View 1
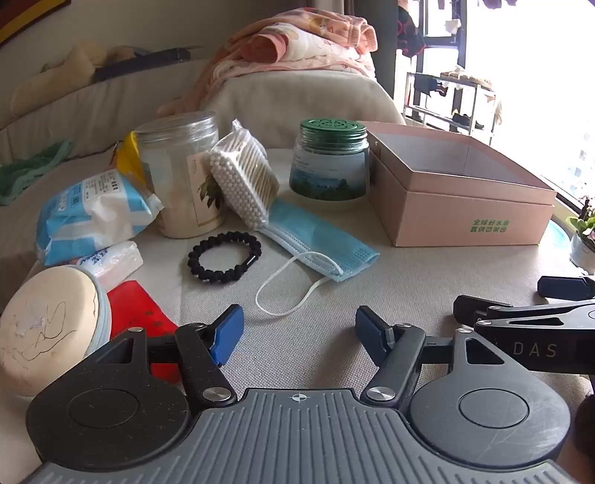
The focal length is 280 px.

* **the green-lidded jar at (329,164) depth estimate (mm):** 241
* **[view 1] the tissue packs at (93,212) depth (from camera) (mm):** 164
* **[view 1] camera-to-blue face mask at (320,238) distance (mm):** 228
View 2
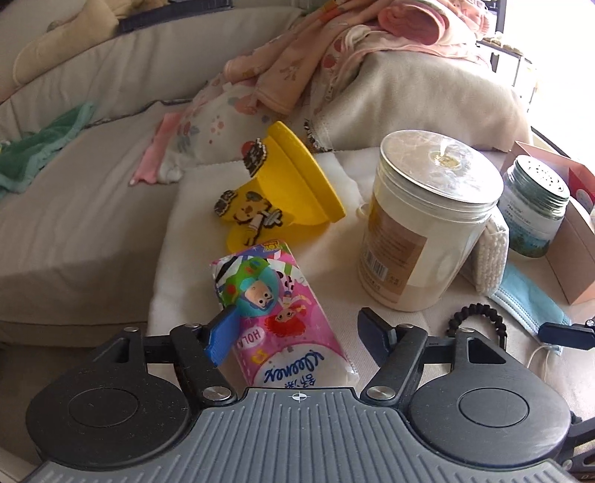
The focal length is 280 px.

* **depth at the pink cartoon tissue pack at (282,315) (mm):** 139
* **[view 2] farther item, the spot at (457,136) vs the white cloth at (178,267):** spot at (457,136)
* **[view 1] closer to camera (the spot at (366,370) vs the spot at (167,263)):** spot at (366,370)
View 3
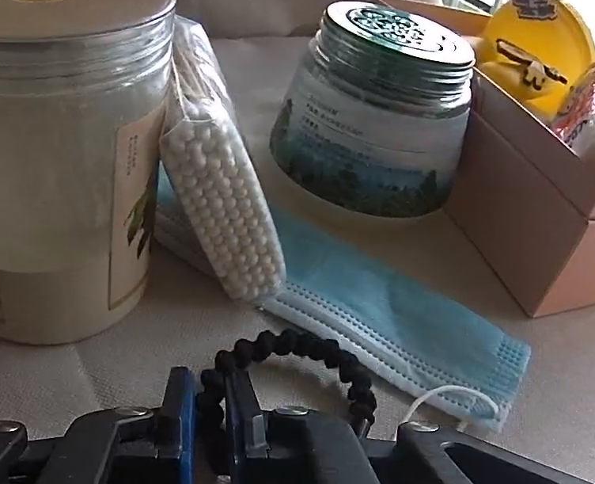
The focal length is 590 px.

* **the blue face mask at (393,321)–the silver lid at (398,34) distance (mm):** 112
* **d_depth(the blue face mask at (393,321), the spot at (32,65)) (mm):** 95
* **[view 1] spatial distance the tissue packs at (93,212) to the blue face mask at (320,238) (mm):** 182
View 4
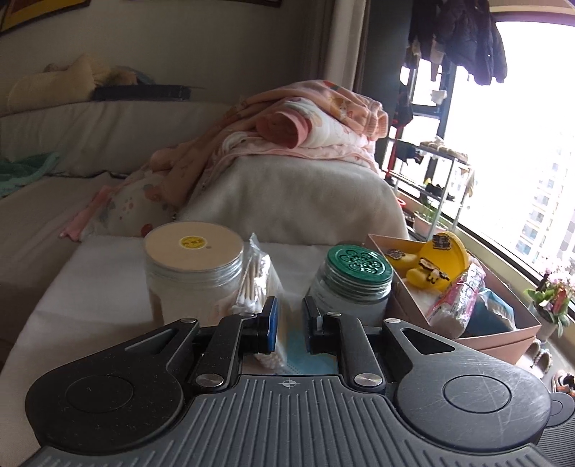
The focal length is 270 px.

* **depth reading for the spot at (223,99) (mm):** 1025
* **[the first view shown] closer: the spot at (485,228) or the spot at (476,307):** spot at (476,307)
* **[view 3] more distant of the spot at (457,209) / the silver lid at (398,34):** spot at (457,209)
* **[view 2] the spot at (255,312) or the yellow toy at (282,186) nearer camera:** spot at (255,312)
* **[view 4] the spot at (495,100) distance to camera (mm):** 1609
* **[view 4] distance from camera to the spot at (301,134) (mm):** 349
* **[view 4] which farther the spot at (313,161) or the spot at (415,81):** spot at (415,81)
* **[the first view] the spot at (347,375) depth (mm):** 135
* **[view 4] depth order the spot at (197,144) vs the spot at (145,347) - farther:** spot at (197,144)
